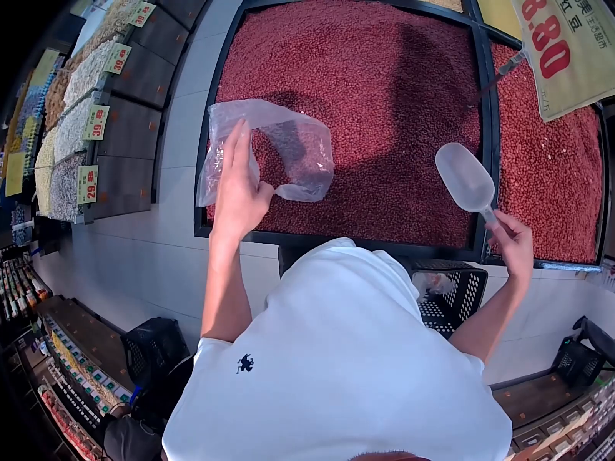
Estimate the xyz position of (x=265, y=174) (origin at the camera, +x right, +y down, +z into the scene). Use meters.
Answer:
(-0.097, -0.129, 0.527)

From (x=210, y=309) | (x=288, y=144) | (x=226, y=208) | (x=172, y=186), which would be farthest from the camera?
(x=172, y=186)

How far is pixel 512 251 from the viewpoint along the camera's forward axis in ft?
0.968

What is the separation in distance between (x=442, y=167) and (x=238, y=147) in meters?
0.418

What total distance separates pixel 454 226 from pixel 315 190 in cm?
37.5

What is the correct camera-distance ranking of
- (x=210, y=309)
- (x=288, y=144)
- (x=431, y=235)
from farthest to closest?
(x=431, y=235) > (x=288, y=144) > (x=210, y=309)

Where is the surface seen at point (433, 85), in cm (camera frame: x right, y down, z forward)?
(29.3, -37.0, 44.0)

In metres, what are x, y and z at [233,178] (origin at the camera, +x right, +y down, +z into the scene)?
(-0.100, -0.069, 0.300)

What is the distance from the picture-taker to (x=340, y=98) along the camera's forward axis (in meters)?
0.419

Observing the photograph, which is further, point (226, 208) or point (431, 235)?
point (431, 235)

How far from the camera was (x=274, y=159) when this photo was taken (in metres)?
0.515

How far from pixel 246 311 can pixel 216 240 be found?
0.147 m

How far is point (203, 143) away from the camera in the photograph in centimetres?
59.8

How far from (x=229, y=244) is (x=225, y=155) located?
0.124 m

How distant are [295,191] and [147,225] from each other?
7.203ft

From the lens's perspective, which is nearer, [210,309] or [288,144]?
[210,309]

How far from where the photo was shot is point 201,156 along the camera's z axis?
599mm

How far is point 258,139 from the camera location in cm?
51.4

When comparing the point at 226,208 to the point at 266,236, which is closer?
the point at 226,208

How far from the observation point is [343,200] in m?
0.524

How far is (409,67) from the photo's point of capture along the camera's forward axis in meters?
0.427

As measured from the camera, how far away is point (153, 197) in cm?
191.2

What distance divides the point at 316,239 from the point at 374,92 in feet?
1.221
